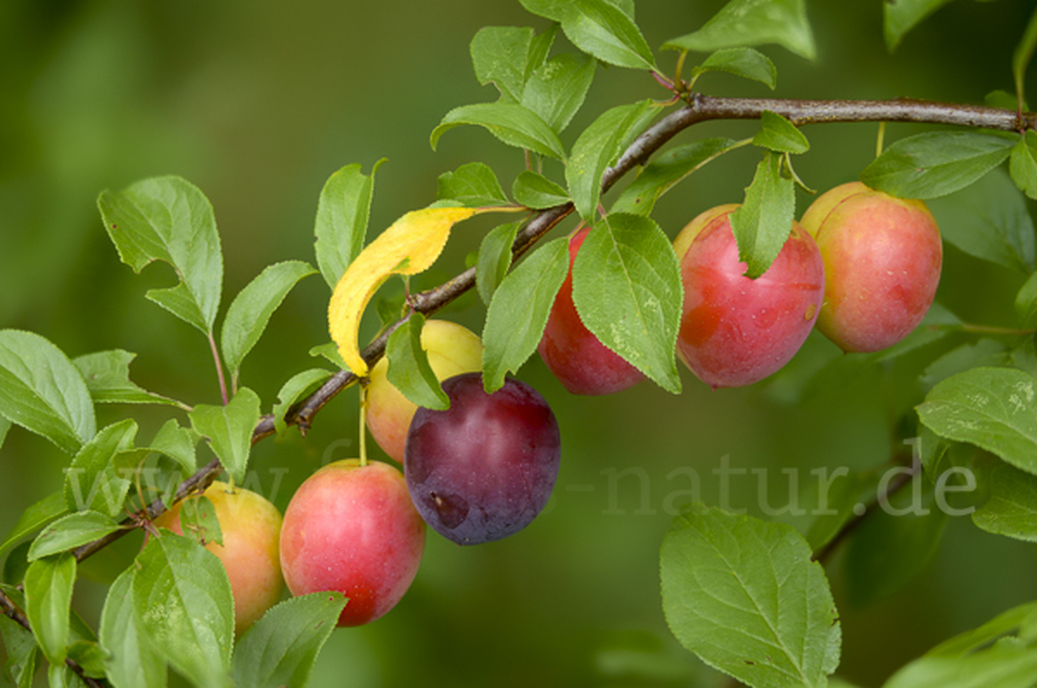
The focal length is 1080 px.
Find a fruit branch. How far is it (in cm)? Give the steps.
Position in the image: (614, 172)
Opposite edges: (9, 612), (1011, 111)
Span in the image = sqrt((1011 - 9)^2 + (612 - 111)^2) = 1120 px
True span ≈ 19.5 cm
Depth = focal length * true span / span in the image = 1080 * 19.5 / 1120 = 18.8 cm
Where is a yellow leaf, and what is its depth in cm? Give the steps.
Position in the image: (384, 263)
Opposite edges: (332, 337), (441, 208)
Span in the image = sqrt((441 - 332)^2 + (337 - 208)^2) = 169 px
True span ≈ 2.9 cm
Depth = focal length * true span / span in the image = 1080 * 2.9 / 169 = 18.5 cm
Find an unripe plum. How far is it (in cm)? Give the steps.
Position in the image: (742, 303)
Opposite edges: (737, 206), (737, 386)
Span in the image = 386 - 206 = 180 px
True span ≈ 3.2 cm
Depth = focal length * true span / span in the image = 1080 * 3.2 / 180 = 19.2 cm
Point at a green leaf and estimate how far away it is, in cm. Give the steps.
Position in the image: (631, 294)
Opposite edges: (609, 216), (668, 391)
Span in the image = sqrt((668 - 609)^2 + (391 - 216)^2) = 185 px
True span ≈ 2.9 cm
Depth = focal length * true span / span in the image = 1080 * 2.9 / 185 = 16.9 cm
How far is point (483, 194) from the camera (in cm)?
19.2
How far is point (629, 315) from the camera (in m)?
0.167
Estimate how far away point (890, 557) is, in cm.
26.1
